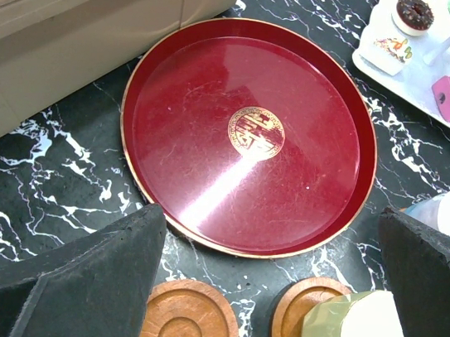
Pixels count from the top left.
1. If the camera panned left, would the tan plastic case near (105, 20)'s distance from the centre of the view grow?
No
2. If you stood beside the camera facing the same way as the lens, which side is the tan plastic case near (105, 20) on, right or left?
Left
